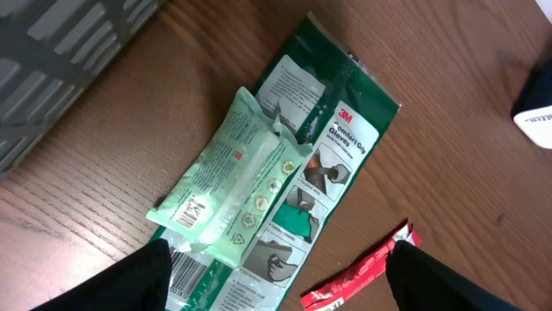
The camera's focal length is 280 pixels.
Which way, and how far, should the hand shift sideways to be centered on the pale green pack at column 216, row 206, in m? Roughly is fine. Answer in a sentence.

Relative to the jaws, the side-to-side position of the pale green pack at column 216, row 206 is 0.05 m to the left.

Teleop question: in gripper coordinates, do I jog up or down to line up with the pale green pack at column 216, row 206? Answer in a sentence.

In the gripper's own frame, the vertical direction toward the pale green pack at column 216, row 206 is down.

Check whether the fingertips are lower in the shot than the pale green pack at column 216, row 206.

Yes.

